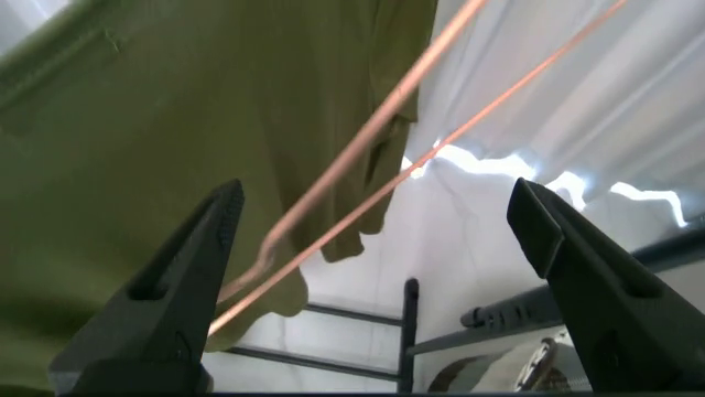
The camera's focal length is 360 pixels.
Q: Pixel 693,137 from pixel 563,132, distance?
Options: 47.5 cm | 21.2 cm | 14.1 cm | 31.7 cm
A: 31.7 cm
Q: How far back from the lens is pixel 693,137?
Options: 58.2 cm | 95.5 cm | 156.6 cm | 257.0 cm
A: 95.5 cm
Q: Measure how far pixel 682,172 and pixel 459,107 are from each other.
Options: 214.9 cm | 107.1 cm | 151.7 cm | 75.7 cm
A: 75.7 cm
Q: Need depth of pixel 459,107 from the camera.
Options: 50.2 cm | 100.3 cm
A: 100.3 cm
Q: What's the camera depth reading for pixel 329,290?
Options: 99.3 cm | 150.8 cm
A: 99.3 cm
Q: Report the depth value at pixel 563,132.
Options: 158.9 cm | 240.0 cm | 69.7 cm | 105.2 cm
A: 105.2 cm
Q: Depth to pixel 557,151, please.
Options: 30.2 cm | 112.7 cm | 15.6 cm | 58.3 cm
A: 112.7 cm
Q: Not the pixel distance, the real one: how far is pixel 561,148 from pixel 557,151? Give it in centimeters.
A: 1.7 cm.
